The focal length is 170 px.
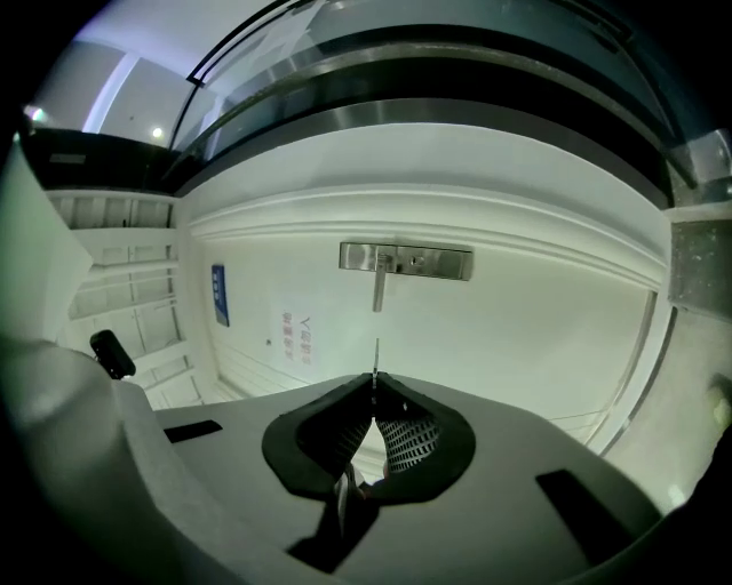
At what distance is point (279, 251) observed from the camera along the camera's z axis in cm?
51.4

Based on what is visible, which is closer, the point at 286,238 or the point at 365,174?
the point at 365,174

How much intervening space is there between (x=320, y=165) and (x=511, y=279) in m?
0.563

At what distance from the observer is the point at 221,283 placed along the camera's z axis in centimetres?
63.6

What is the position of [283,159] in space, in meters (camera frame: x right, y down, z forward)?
(-0.273, -0.414, 0.434)

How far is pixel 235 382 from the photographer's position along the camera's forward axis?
0.737m

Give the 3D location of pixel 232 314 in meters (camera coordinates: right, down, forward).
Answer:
(-0.601, 0.108, 0.640)

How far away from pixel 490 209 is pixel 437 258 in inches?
6.13

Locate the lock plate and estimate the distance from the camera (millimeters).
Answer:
[406,262], 398 millimeters

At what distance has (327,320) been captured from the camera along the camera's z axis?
1.621ft

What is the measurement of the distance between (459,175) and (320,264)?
411mm

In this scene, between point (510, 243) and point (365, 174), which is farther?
point (365, 174)

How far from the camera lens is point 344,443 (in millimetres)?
73

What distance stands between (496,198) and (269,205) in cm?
58.6

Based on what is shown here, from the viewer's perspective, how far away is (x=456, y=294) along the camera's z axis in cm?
38.0

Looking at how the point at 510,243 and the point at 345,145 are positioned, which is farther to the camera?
the point at 345,145

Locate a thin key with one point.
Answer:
[375, 354]

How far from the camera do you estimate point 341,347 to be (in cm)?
49.2

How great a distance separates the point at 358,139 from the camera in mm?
362
